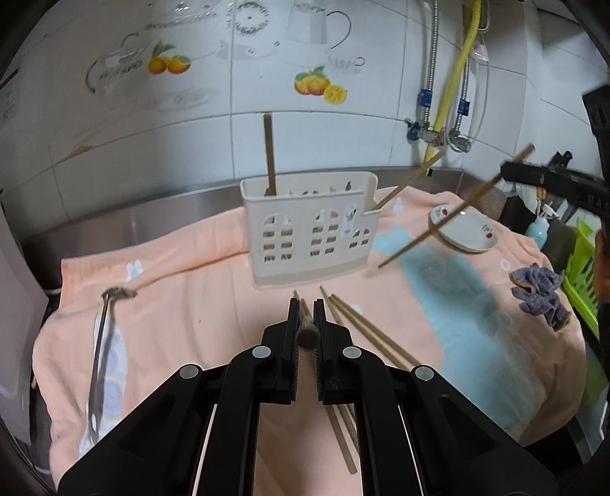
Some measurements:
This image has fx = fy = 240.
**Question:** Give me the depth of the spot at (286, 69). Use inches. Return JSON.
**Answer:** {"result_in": 11.2}

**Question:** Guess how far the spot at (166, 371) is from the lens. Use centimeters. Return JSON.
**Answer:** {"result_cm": 20.6}

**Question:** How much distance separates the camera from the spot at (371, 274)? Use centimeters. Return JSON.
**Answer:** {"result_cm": 36.8}

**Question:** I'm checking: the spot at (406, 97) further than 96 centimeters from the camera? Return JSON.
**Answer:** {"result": false}

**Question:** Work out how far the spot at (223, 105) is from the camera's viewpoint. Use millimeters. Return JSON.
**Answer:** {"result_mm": 284}

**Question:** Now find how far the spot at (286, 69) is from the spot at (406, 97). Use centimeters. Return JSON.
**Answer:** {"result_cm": 26.3}

